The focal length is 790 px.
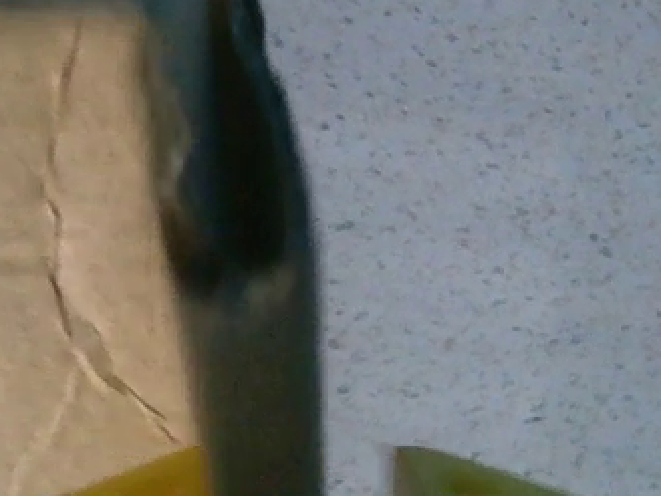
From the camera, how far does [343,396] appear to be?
0.982 feet

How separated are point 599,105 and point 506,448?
137 millimetres

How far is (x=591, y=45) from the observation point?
12.25 inches

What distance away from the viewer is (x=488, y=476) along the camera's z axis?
0.274ft

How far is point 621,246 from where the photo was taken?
0.31 metres

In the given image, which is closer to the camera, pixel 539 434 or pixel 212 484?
pixel 212 484

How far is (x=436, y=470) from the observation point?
0.277 ft

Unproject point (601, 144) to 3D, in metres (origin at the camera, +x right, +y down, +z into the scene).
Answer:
(0.106, -0.041, 0.311)

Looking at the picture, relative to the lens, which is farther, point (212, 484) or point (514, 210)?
point (514, 210)

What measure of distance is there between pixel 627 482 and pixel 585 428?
26mm

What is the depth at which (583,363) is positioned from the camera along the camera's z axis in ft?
1.01

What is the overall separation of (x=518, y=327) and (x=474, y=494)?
0.23 metres

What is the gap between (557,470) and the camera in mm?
307

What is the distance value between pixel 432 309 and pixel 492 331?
0.03m

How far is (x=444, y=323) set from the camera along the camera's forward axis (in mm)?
303

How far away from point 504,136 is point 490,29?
0.140 ft

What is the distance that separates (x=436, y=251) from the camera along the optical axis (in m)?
0.30

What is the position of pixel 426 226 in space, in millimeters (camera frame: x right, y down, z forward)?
(36, -8, 303)

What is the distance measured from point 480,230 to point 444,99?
0.05 metres

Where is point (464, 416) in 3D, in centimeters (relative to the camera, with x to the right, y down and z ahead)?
(5.0, 6.3, 30.4)
